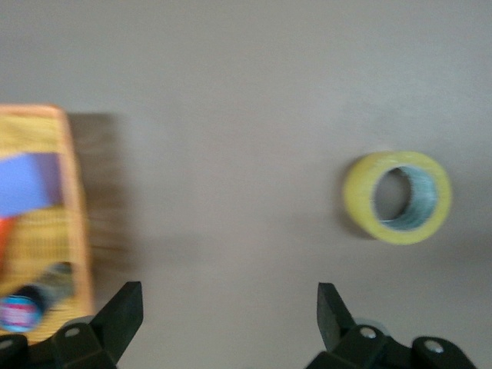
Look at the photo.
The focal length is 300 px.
the tape measured width: 127 mm
nearest pick (the purple block, the tape): the purple block
distance between the tape at column 426, row 211 and the purple block at column 29, row 176: 459 mm
